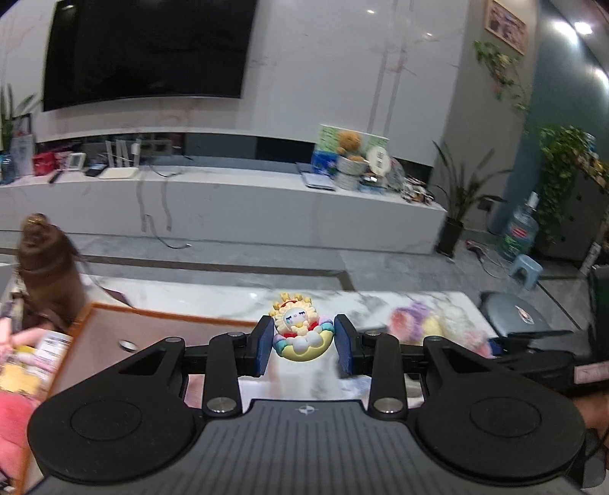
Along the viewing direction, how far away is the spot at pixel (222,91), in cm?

About 110.9 cm from the camera.

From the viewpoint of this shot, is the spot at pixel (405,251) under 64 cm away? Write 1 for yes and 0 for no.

0

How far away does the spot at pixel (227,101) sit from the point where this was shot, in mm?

Close to 1233 mm.

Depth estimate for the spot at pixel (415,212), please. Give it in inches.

Its depth is about 57.6 in.

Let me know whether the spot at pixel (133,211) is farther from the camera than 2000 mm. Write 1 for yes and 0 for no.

0

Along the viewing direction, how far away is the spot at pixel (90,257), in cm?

The spot at pixel (90,257) sits about 105.8 cm away.

